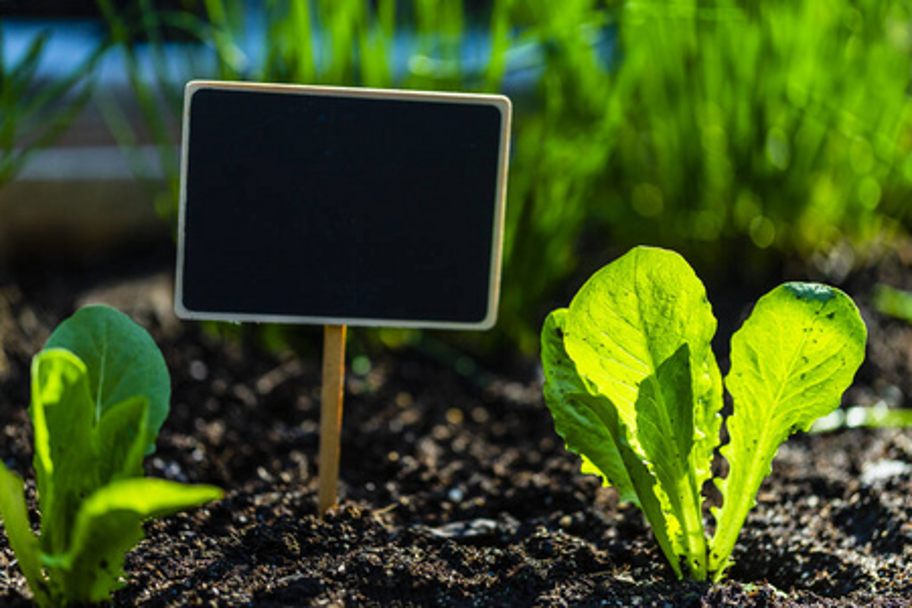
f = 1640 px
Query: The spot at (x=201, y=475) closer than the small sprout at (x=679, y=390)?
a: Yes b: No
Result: b
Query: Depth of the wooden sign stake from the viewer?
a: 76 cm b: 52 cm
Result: b
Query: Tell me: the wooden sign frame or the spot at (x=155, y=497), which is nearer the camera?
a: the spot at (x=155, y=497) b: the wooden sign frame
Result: a
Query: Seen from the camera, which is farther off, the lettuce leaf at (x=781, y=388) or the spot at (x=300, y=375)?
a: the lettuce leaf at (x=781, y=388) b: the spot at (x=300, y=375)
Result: b
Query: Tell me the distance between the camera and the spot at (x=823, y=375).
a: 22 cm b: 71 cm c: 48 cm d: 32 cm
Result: c
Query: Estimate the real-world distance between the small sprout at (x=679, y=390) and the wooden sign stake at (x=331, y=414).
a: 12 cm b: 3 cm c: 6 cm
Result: a
